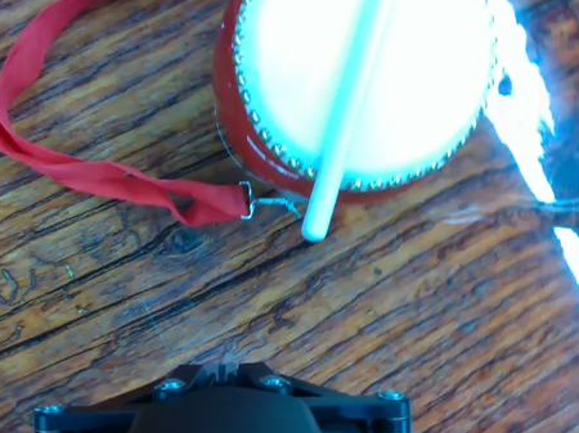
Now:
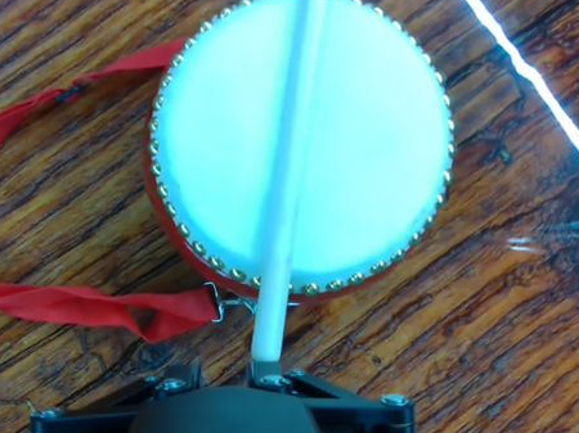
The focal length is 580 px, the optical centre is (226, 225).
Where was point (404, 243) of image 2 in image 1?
[439, 158]
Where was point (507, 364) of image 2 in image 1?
[486, 290]
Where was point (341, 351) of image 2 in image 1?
[349, 259]
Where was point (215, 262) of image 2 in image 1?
[277, 150]
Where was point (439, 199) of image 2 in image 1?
[473, 124]
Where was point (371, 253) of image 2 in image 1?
[411, 161]
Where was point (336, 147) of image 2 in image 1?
[398, 65]
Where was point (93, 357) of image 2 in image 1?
[130, 234]
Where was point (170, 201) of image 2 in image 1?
[247, 90]
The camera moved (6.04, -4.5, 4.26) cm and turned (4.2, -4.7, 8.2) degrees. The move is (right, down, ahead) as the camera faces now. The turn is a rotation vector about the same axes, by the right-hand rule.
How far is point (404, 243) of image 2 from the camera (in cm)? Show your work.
Same point in image 1: (439, 158)
Lens distortion: small
Corrected for the turn = (439, 158) rotated by (-4.2, 4.7, -8.2) degrees = (484, 165)
Parallax in x = 484 - 404 = 80 px
Pixels from centre = 484 - 226 = 258 px
Depth = (focal length × move right - pixels from centre × move ahead) / parallax = (580 × 6.04 - 258 × 4.26) / 80 = (3503.2 - 1099.08) / 80 = 2404.12 / 80 = 30.1 cm
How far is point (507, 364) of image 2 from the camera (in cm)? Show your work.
Same point in image 1: (486, 290)
Lens distortion: small
Corrected for the turn = (486, 290) rotated by (-4.2, 4.7, -8.2) degrees = (558, 294)
Parallax in y = 294 - 364 = -70 px
Pixels from centre = 294 - 225 = 69 px
Depth = (focal length × move down - pixels from centre × move ahead) / parallax = (580 × (-4.5) - 69 × 4.26) / (-70) = (-2610 - 293.94) / (-70) = -2903.94 / (-70) = 41.5 cm
